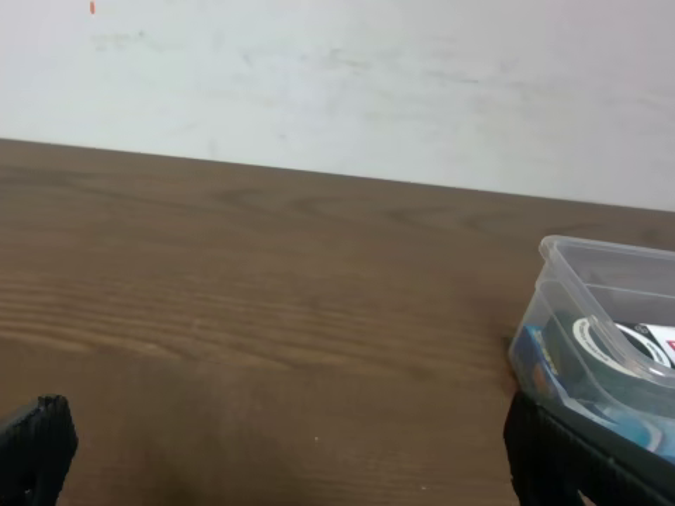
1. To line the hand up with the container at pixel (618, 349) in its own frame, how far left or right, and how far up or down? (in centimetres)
right: 17.9 centimetres and down: 7.8 centimetres
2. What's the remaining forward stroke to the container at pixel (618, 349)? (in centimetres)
12.1 centimetres
